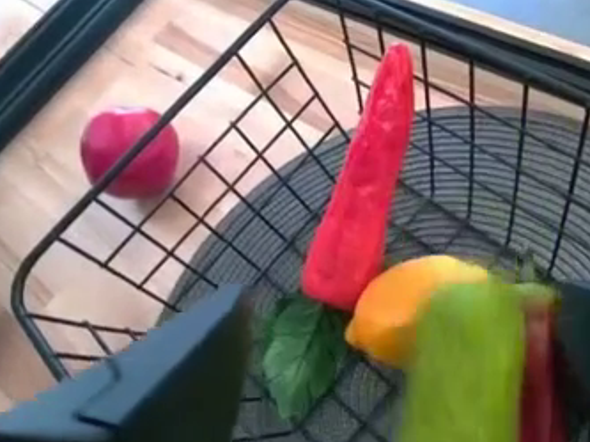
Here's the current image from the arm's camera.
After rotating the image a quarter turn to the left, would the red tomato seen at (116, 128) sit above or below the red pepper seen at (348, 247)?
below
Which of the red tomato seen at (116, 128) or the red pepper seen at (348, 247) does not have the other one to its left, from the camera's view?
the red tomato
